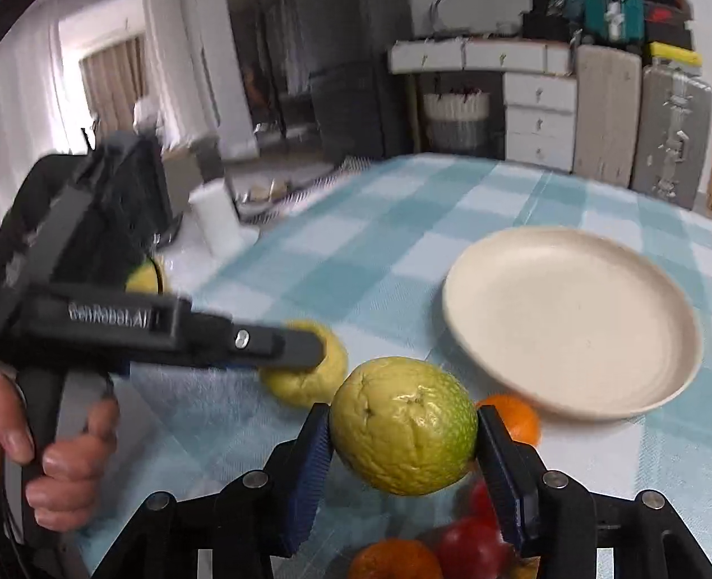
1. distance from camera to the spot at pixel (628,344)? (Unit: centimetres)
19 cm or so.
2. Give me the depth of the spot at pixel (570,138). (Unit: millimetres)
Approximately 1365 mm.
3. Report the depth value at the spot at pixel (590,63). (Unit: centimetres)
Its depth is about 107 cm.
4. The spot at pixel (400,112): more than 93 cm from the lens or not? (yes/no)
Yes
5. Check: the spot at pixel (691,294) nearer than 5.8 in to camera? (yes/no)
No
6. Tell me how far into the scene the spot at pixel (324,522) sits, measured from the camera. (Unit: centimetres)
Around 15 cm.
